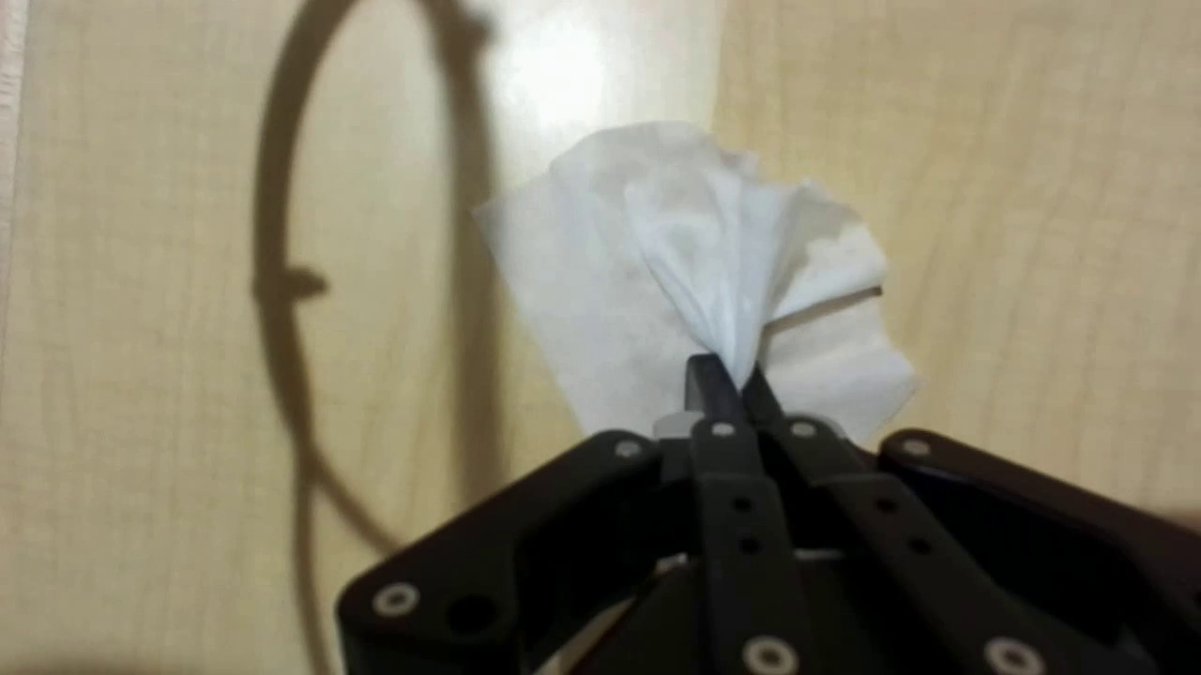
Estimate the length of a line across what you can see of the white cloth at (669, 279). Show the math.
Actual size ≈ 9.3 cm
Endpoints: (502, 275), (881, 285)
Size in pixels = √((881 − 502)² + (285 − 275)²) = 379 px
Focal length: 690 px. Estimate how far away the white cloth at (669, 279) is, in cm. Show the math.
Depth = focal length × actual size / size in pixels = 690 × 9.3 / 379 = 16.9 cm
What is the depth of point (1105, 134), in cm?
16.3
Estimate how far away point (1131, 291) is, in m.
0.164
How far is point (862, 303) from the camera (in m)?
0.168
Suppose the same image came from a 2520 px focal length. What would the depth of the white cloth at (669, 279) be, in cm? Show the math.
Depth = focal length × actual size / size in pixels = 2520 × 9.3 / 379 = 61.8 cm
